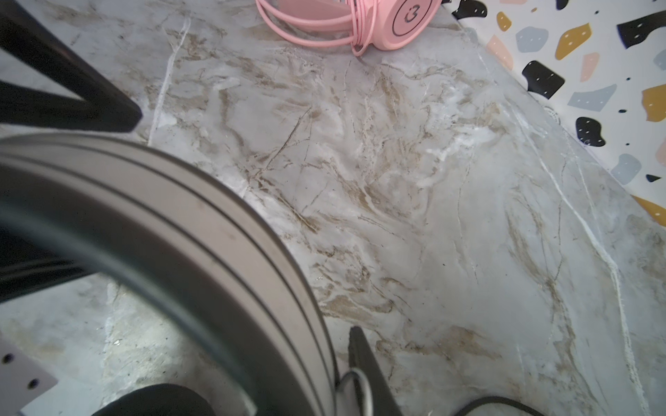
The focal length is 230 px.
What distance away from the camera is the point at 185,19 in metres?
0.279

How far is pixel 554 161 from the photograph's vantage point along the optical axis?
1.032ft

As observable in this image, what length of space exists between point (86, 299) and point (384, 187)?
279mm

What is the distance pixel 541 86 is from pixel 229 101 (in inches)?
17.90

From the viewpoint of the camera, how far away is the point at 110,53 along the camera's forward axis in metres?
0.250

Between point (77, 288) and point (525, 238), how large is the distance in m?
0.438

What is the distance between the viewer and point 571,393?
0.229 m

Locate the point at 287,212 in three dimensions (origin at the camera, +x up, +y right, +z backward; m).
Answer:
(-0.006, -0.040, -0.233)

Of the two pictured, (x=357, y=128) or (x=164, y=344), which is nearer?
(x=164, y=344)

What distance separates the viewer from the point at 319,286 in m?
0.218

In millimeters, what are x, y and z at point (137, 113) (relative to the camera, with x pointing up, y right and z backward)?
(37, -81, -100)

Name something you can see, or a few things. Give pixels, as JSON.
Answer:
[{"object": "thin wire hoop", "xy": [356, 385]}]

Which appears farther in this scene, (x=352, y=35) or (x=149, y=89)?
(x=352, y=35)

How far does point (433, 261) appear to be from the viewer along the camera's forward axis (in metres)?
0.244

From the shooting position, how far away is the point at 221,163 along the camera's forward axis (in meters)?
0.236

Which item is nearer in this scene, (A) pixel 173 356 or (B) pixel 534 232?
(A) pixel 173 356

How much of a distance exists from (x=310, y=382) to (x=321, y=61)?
320mm

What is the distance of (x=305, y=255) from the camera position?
0.734 ft
